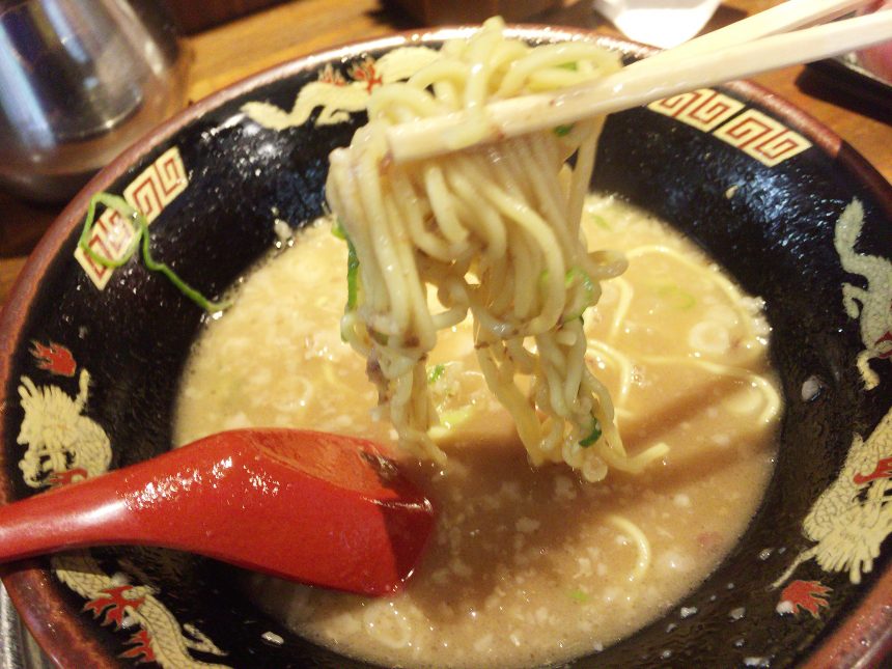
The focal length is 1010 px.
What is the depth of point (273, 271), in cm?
28.9
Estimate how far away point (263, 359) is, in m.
0.270
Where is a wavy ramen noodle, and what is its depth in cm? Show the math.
Location: (482, 252)
Opposite edges: (448, 44), (535, 464)
Size in the image = sqrt((535 - 448)^2 + (464 - 44)^2) = 429 px
True size: about 8.0 cm
Distance from the camera = focal length * true size / size in the image = 1010 * 8.0 / 429 = 18.8 cm
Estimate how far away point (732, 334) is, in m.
0.258
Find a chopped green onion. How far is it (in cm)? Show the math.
Location: (136, 244)
Opposite edges: (87, 207), (216, 311)
Size in the image = sqrt((216 - 87)^2 + (311 - 207)^2) = 166 px
True size: about 4.1 cm
Distance from the camera = focal length * true size / size in the image = 1010 * 4.1 / 166 = 24.9 cm
